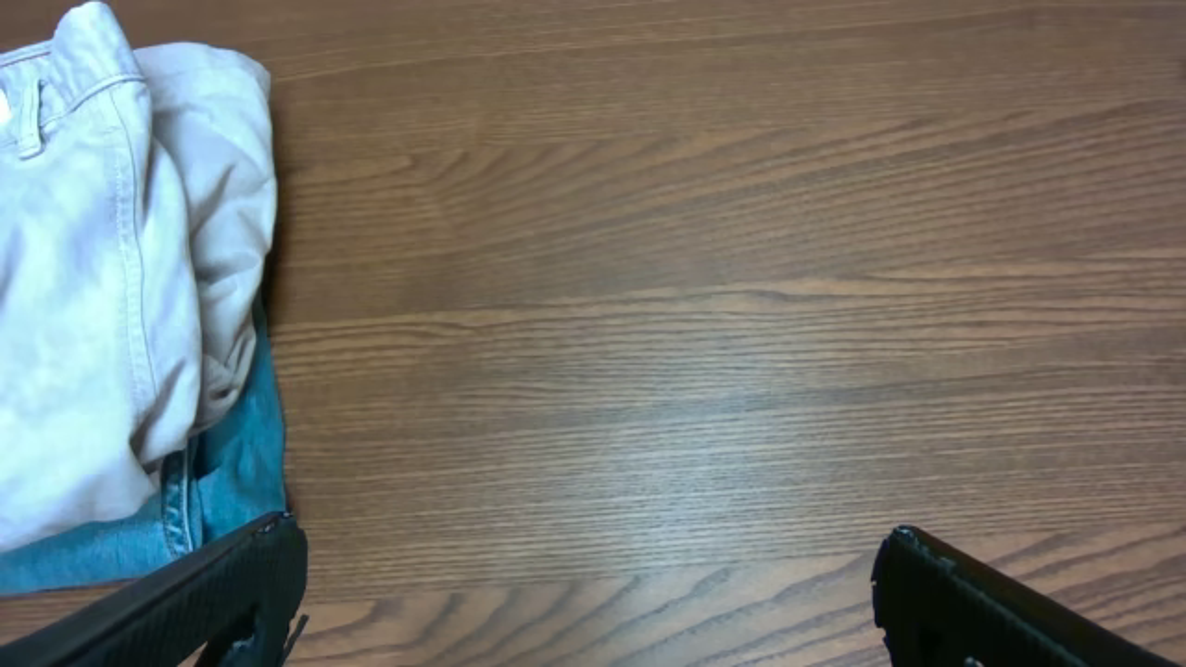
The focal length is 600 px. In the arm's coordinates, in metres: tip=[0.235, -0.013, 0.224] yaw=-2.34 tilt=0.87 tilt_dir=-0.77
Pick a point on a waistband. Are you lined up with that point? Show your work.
Waistband: pixel (60, 71)
Spot straight below the gripper: (590, 581)
Error right in the image: about -0.280 m
Error up in the image: about 0.240 m
Image right, in the arm's axes = (cos(yaw), sin(yaw)) = (cos(-2.34), sin(-2.34)) = (-0.696, -0.718)
Image up, in the arm's axes = (-sin(yaw), cos(yaw)) = (0.718, -0.696)
Move = error right * image right + error up * image up = -0.280 * (-0.696, -0.718) + 0.240 * (0.718, -0.696) = (0.367, 0.034) m
New position = tip + move = (0.235, -0.013) + (0.367, 0.034) = (0.602, 0.021) m
Distance to move = sqrt(0.367^2 + 0.034^2) = 0.369 m
Lined up (within 0.02 m)? 0.369 >= 0.02, so no
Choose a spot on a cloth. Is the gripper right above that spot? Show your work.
Cloth: pixel (138, 176)
Spot straight below the gripper: (590, 581)
Error right in the image: about -0.230 m
Error up in the image: about 0.183 m
Image right, in the arm's axes = (cos(yaw), sin(yaw)) = (cos(-2.34), sin(-2.34)) = (-0.696, -0.718)
Image up, in the arm's axes = (-sin(yaw), cos(yaw)) = (0.718, -0.696)
Move = error right * image right + error up * image up = -0.230 * (-0.696, -0.718) + 0.183 * (0.718, -0.696) = (0.291, 0.038) m
New position = tip + move = (0.235, -0.013) + (0.291, 0.038) = (0.526, 0.025) m
Distance to move = sqrt(0.291^2 + 0.038^2) = 0.293 m
Lined up (within 0.02 m)? 0.293 >= 0.02, so no
